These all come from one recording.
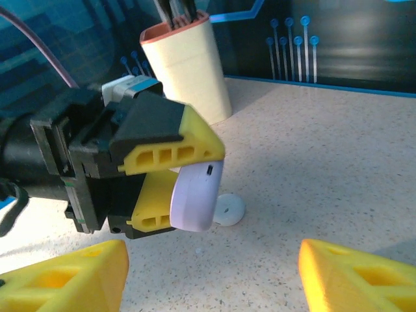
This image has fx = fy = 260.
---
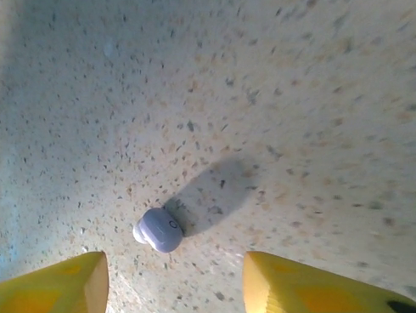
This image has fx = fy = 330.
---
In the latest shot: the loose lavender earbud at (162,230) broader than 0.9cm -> Yep.
